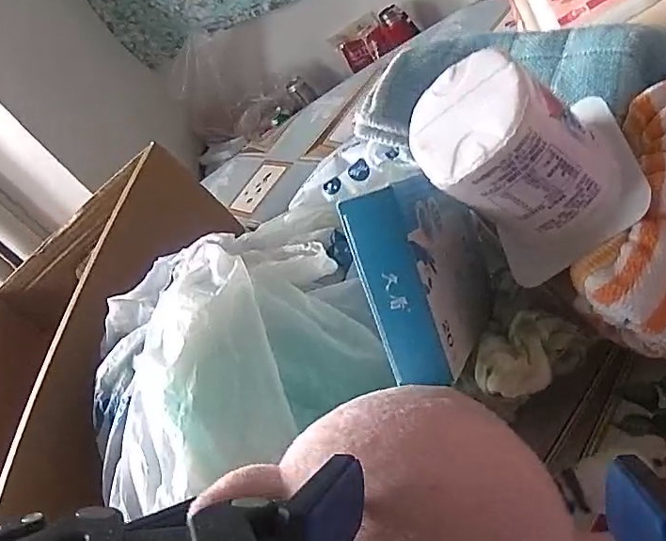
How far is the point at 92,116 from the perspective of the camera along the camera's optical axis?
1787 mm

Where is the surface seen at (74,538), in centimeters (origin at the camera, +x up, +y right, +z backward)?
(-3.4, -3.5, -8.4)

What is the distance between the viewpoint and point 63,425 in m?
0.367

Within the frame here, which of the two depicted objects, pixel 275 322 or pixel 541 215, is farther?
pixel 275 322

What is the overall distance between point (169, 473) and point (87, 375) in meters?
0.163

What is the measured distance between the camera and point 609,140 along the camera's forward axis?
9.19 inches

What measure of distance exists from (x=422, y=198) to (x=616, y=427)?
0.109m

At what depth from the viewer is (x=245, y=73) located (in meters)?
2.005

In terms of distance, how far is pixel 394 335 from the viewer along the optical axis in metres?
0.230

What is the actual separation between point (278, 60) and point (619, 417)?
74.07 inches

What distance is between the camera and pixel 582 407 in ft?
0.822

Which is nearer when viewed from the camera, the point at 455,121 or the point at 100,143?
the point at 455,121

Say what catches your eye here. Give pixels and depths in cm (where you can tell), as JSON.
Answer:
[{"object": "orange-striped cloth", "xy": [659, 241], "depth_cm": 21.4}, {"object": "plush toy", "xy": [434, 485]}]

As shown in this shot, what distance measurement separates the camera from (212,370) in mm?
272

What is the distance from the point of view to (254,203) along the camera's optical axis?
25.20 inches

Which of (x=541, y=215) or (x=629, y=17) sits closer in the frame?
(x=541, y=215)

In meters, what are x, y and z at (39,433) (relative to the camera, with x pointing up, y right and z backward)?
(-0.084, -0.162, -0.352)

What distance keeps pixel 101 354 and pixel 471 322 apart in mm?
239
